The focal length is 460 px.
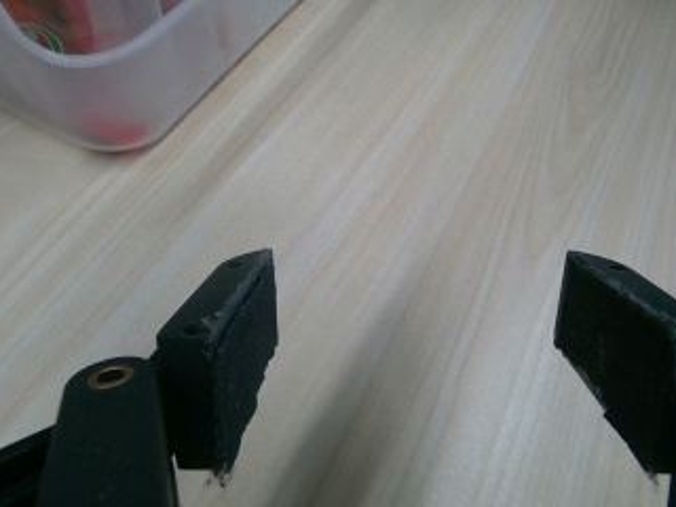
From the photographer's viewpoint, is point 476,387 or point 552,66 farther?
point 552,66

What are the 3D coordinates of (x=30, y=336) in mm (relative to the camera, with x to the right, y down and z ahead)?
(-93, 25, 147)

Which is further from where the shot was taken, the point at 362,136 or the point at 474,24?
the point at 474,24

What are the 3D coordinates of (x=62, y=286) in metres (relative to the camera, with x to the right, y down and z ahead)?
(-0.088, 0.011, 0.155)

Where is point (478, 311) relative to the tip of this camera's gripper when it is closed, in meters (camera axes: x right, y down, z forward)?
(0.033, 0.014, 0.055)

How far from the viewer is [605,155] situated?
21.3cm

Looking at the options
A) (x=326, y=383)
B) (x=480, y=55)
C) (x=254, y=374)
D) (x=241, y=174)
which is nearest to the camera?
(x=254, y=374)

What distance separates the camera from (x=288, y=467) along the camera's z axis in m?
0.137

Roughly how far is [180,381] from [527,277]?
0.147m

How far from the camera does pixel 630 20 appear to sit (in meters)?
0.270

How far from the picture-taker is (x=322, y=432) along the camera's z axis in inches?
5.62

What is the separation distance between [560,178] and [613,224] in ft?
0.102

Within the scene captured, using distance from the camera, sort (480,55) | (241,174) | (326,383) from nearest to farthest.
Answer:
(326,383), (241,174), (480,55)

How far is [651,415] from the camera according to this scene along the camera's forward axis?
0.065 m

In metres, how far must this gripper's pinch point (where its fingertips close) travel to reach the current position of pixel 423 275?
0.061

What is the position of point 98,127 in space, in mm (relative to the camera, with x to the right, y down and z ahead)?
(-80, -42, 161)

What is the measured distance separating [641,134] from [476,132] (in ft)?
0.307

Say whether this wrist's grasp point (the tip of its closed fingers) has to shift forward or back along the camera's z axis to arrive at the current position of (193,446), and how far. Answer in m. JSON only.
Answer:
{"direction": "back", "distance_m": 0.043}

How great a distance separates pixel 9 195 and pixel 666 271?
0.843 ft

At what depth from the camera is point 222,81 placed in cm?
20.4

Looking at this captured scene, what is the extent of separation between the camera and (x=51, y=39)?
0.157 m

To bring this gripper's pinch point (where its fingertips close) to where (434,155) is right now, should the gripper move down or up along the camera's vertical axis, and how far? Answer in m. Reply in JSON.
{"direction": "up", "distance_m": 0.051}

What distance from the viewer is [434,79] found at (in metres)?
0.222

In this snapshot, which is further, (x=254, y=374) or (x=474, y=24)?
(x=474, y=24)

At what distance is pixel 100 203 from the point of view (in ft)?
0.558

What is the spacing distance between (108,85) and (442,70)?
152 millimetres

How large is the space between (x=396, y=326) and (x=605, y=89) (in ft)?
0.606
